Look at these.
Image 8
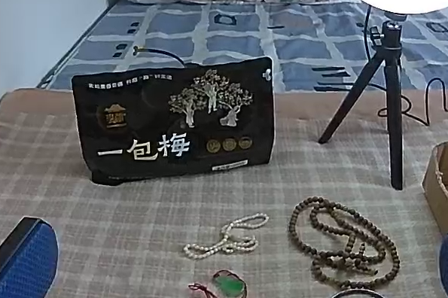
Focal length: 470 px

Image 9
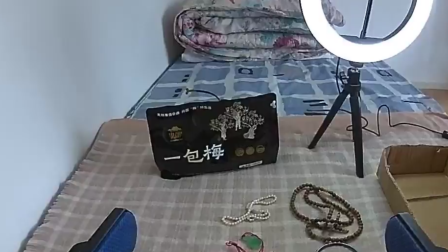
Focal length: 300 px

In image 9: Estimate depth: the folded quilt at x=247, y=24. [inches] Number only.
50.1
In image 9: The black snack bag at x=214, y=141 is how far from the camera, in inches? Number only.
21.9
